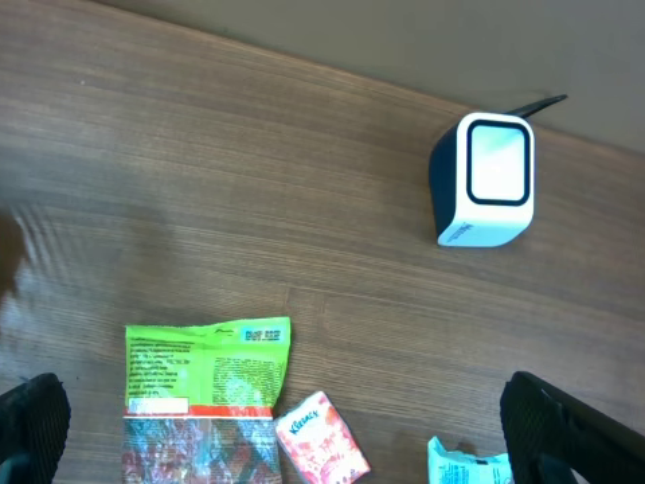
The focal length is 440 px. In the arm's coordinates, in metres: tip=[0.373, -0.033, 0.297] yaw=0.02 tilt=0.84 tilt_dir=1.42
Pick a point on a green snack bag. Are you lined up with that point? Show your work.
Green snack bag: at (207, 370)
Where the gripper would land if lowered straight down: (220, 407)
Offset right in the picture: about -0.012 m
Offset up in the picture: about 0.028 m
Picture right, in the arm's axes = (cos(yaw), sin(yaw)) = (cos(0.02), sin(0.02)) = (1.000, 0.020)
Picture up, in the arm's axes = (-sin(yaw), cos(yaw)) = (-0.020, 1.000)
Move = offset right * picture right + offset up * picture up = -0.012 * (1.000, 0.020) + 0.028 * (-0.020, 1.000) = (-0.013, 0.028) m
Goal = tip + move = (0.373, -0.033) + (-0.013, 0.028) = (0.360, -0.005) m
Length of the move = sqrt((-0.013)^2 + 0.028^2) = 0.031 m
Lined up (within 0.02 m)? 0.031 >= 0.02, so no
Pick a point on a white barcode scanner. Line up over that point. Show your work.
White barcode scanner: at (481, 159)
Where the gripper would land if lowered straight down: (220, 407)
Offset right in the picture: about 0.239 m
Offset up in the picture: about 0.230 m
Picture right, in the arm's axes = (cos(yaw), sin(yaw)) = (cos(0.02), sin(0.02)) = (1.000, 0.020)
Picture up, in the arm's axes = (-sin(yaw), cos(yaw)) = (-0.020, 1.000)
Move = offset right * picture right + offset up * picture up = 0.239 * (1.000, 0.020) + 0.230 * (-0.020, 1.000) = (0.234, 0.235) m
Goal = tip + move = (0.373, -0.033) + (0.234, 0.235) = (0.607, 0.202) m
Length of the move = sqrt(0.234^2 + 0.235^2) = 0.332 m
Lined up before the move (within 0.02 m)? 0.332 >= 0.02, so no
